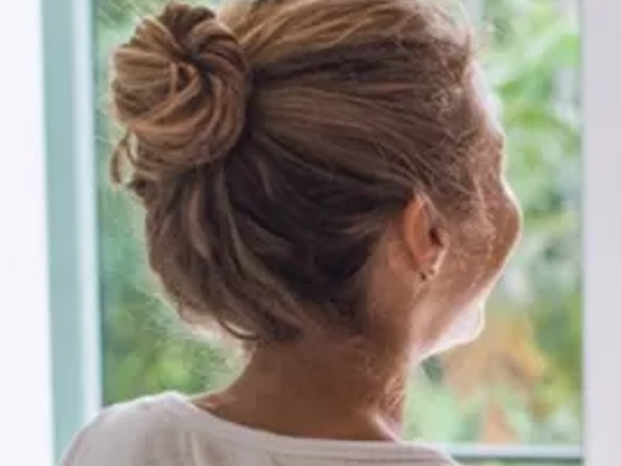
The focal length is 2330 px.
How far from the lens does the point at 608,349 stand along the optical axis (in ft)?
11.5

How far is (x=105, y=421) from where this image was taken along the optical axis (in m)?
1.47

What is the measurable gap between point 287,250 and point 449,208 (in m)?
0.10

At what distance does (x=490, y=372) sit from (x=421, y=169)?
238 centimetres

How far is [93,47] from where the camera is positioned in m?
4.01

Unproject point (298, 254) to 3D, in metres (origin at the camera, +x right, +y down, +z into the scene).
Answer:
(-0.01, 0.01, 1.38)

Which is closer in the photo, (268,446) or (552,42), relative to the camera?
(268,446)

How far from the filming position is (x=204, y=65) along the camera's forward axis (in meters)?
1.39

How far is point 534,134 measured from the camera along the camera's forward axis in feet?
12.1

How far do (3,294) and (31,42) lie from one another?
422 mm

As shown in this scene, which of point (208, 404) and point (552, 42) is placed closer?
point (208, 404)

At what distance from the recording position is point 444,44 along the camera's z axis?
54.2 inches

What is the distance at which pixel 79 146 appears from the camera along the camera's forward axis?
13.1ft

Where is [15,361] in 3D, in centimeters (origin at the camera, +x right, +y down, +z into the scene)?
(-48, 21, 383)

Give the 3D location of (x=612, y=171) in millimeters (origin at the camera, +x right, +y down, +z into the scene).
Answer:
(454, -92, 3481)

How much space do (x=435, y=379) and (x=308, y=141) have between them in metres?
2.42

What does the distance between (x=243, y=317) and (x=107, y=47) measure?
260 cm

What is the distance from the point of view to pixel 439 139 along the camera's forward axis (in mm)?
1375

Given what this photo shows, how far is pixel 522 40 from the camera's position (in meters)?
3.68

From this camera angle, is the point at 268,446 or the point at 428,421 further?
the point at 428,421

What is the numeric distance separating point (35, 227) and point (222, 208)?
2541 mm
